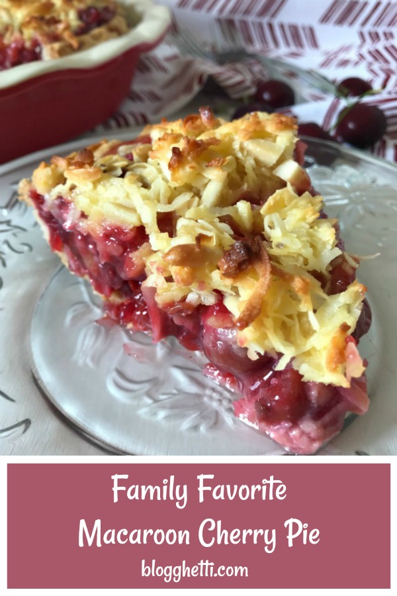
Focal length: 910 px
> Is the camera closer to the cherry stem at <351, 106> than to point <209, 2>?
yes
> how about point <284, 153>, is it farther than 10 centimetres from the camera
yes
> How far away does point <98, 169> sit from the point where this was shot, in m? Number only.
0.301
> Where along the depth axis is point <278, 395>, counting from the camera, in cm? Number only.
26.6
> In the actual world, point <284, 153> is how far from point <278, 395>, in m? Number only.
0.085
